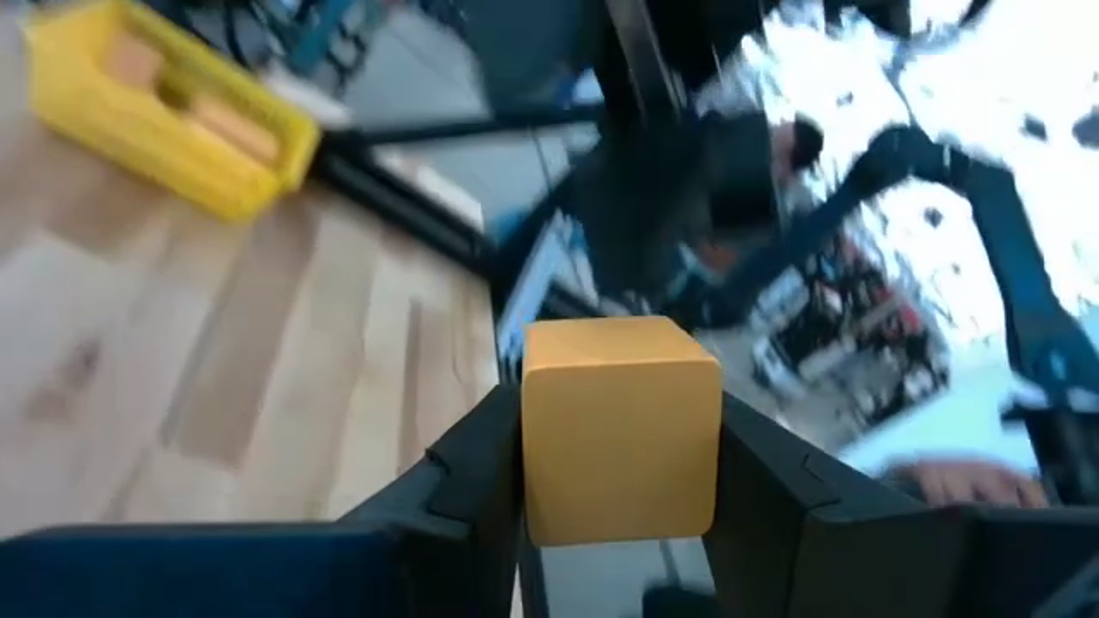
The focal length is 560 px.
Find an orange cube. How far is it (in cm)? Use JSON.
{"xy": [620, 428], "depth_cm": 8.1}
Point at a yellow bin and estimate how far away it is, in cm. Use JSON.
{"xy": [103, 78], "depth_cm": 32.0}
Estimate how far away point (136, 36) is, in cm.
39.4
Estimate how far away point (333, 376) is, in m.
0.36
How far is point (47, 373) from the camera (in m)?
0.25
